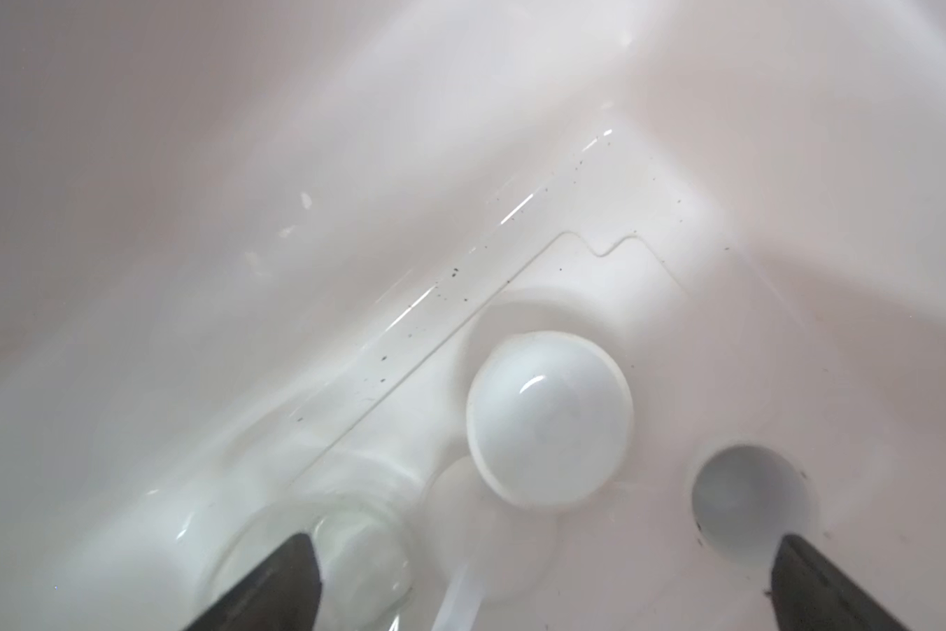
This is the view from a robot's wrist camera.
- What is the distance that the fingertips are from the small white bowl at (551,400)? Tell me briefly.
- About 113 mm.
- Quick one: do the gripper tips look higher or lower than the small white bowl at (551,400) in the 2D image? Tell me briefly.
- In the 2D image, the gripper tips appear lower than the small white bowl at (551,400).
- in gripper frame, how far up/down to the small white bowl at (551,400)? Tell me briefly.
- Move the gripper 44 mm down.
